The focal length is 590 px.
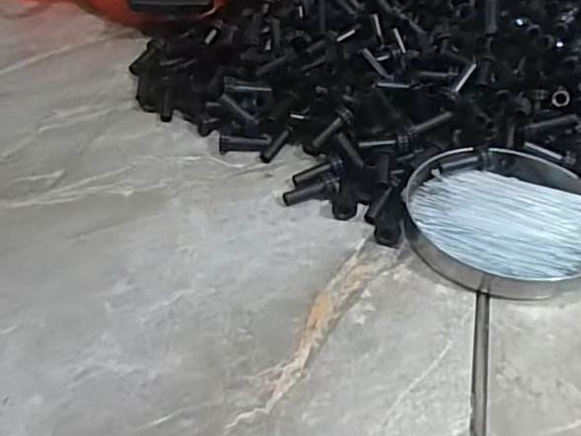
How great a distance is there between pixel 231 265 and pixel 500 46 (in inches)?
11.39

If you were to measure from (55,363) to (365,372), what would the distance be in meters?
0.18

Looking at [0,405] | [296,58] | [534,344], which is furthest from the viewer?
[296,58]

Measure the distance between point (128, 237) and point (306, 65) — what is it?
197 millimetres

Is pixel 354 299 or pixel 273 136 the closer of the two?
pixel 354 299

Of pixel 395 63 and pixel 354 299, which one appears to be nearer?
pixel 354 299

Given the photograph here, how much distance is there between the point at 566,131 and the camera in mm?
441

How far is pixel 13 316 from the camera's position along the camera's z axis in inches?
14.39

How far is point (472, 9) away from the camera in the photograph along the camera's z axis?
0.49m

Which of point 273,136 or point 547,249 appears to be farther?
point 273,136

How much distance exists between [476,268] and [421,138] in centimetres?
11.1

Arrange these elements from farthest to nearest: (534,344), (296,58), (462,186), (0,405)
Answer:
(296,58) → (462,186) → (534,344) → (0,405)

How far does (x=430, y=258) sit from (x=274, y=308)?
0.361ft

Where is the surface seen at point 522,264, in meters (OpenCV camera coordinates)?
(0.151, 0.029, 0.389)

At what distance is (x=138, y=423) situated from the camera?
0.33m

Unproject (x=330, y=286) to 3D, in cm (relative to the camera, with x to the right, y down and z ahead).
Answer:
(2.6, 4.3, 38.7)

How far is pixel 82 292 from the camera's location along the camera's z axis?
0.38m

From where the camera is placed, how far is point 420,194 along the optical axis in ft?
1.38

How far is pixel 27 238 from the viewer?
398 mm

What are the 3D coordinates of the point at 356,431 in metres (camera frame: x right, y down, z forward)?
(0.036, 0.115, 0.333)

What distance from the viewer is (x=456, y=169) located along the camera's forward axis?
427 millimetres

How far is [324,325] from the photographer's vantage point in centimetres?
37.0

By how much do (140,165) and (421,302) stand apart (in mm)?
229
